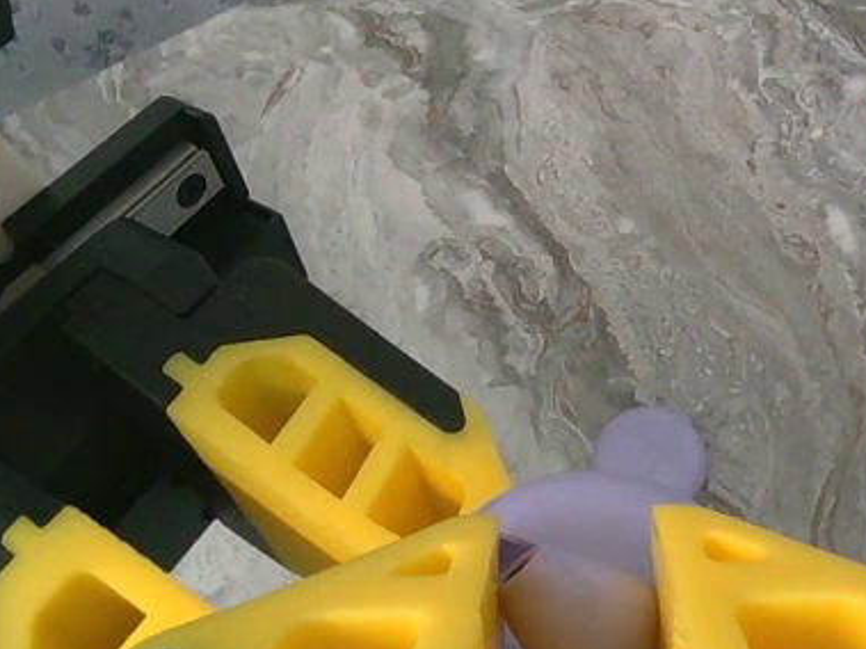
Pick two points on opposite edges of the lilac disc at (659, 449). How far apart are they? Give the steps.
True span ≈ 4.5 cm
Opposite edges: (605, 431), (704, 464)
Span in pixels = √((704 − 605)² + (464 − 431)²) = 104 px
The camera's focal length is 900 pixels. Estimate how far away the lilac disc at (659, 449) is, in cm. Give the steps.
Distance from the camera = focal length × true span ÷ span in pixels = 900 × 4.5 ÷ 104 = 38.9 cm
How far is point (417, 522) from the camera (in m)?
0.121
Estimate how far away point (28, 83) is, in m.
0.676
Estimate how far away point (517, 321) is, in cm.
45.8
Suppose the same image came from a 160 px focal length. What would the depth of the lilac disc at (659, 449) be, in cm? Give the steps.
Distance from the camera = focal length × true span ÷ span in pixels = 160 × 4.5 ÷ 104 = 6.9 cm
